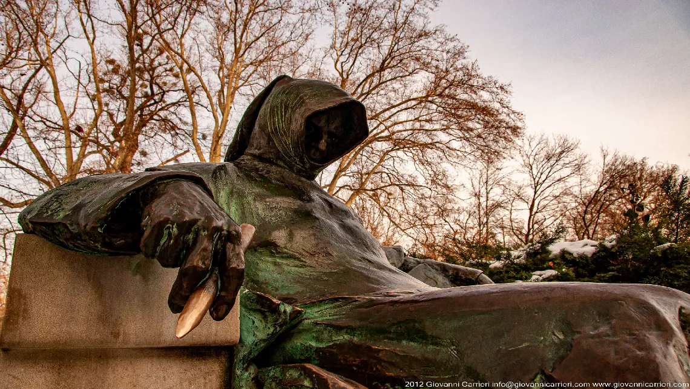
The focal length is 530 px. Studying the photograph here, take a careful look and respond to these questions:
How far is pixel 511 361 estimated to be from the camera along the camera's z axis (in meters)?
1.23

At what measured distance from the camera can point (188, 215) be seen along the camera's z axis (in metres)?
1.24

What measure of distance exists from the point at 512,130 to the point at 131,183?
16089 millimetres

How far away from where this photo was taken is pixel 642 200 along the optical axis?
18766 mm

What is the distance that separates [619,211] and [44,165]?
70.8 feet

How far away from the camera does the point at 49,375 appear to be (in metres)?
1.41

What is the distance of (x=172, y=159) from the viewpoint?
15047 millimetres

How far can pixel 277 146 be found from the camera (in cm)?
227

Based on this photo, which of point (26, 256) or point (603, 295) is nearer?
point (603, 295)

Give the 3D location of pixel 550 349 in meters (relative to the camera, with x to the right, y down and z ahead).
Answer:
(0.46, 0.35, 1.19)

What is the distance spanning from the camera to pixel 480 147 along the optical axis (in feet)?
54.9

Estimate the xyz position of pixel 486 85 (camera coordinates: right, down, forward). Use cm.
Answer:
(440, -340, 1659)

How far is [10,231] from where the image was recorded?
11.3m

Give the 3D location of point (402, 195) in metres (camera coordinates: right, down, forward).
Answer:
(1.90, 0.03, 17.73)

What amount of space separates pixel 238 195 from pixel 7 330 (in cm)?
87

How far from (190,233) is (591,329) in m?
0.91

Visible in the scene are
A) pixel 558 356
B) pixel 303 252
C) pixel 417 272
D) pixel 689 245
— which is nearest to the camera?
pixel 558 356

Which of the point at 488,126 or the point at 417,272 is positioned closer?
the point at 417,272

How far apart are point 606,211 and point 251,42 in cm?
1685

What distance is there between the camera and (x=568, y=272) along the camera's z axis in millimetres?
6703

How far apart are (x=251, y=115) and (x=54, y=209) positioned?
1136mm

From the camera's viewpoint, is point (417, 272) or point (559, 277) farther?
point (559, 277)

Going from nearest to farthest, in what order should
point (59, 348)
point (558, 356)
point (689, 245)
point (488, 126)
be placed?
1. point (558, 356)
2. point (59, 348)
3. point (689, 245)
4. point (488, 126)
